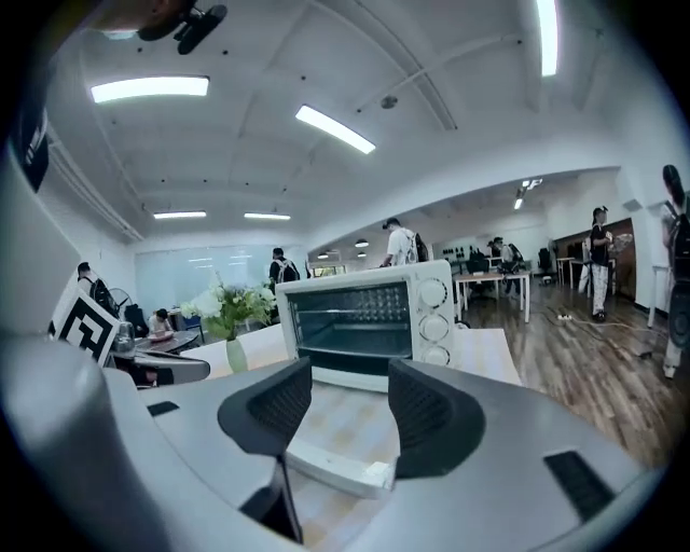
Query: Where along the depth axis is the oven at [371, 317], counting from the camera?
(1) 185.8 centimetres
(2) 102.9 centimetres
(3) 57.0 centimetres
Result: 3
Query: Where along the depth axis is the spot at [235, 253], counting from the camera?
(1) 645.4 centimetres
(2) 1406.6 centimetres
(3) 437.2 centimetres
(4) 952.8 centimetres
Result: 3
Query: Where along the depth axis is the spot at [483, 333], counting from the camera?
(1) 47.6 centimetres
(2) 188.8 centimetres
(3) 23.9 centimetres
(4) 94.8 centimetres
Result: 1
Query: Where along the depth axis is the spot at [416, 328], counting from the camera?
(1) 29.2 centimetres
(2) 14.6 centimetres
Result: 1
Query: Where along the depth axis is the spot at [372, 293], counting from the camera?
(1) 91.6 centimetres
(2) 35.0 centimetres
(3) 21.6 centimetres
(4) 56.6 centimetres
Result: 4
